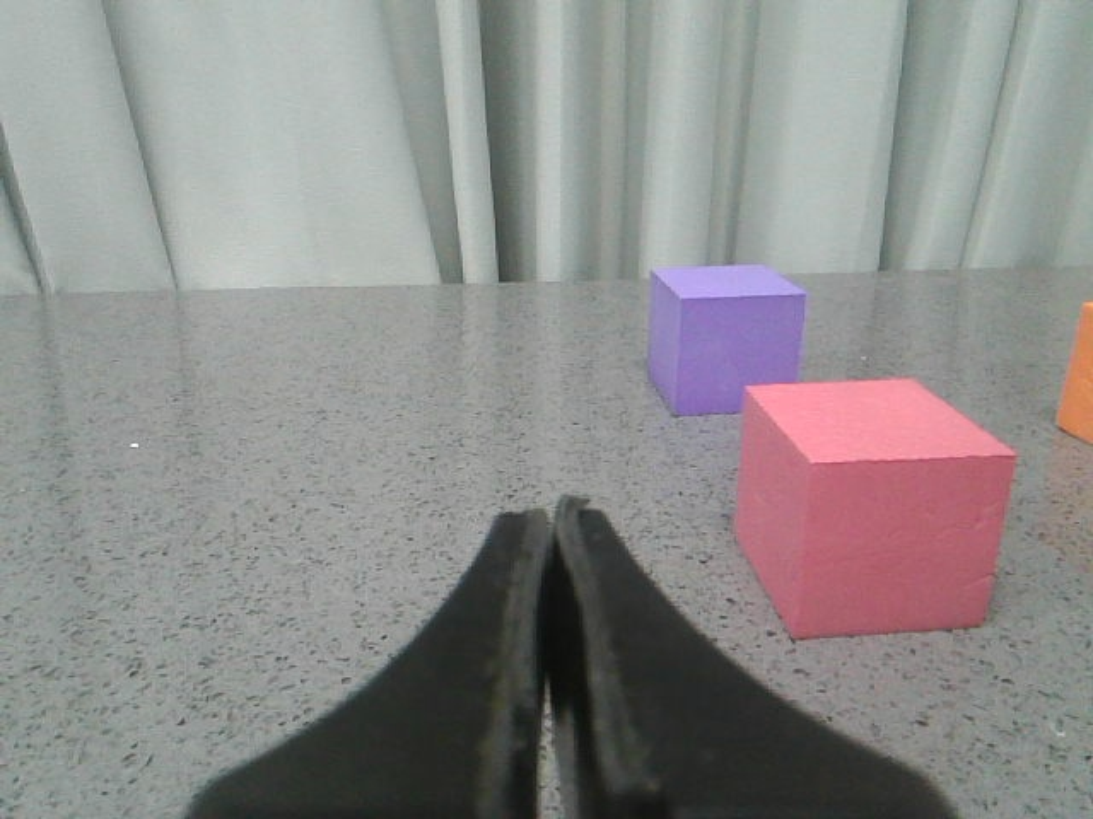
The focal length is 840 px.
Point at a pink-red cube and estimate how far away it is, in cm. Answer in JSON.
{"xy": [871, 502], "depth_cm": 23.8}
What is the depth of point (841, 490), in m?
0.236
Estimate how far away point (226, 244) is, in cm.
63.5
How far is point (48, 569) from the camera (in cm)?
29.0
